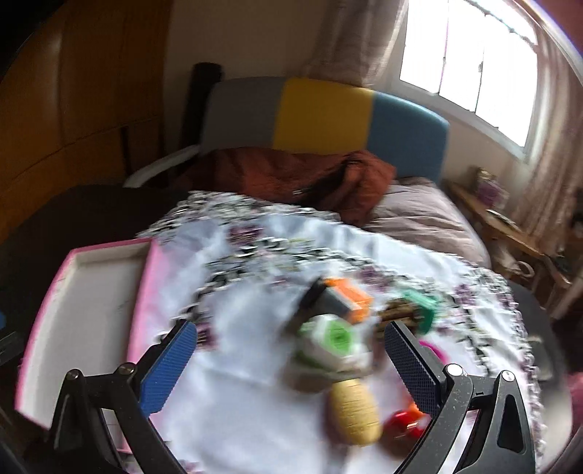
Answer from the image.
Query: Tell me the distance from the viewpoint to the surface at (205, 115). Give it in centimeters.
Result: 86.7 centimeters
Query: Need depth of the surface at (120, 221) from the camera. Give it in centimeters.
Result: 37.9 centimeters
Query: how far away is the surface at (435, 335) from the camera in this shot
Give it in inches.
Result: 10.5 inches
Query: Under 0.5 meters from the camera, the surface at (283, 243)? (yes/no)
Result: Yes
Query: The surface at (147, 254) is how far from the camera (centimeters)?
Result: 30.6 centimeters
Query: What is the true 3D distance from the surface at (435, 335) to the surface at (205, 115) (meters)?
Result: 1.169 meters
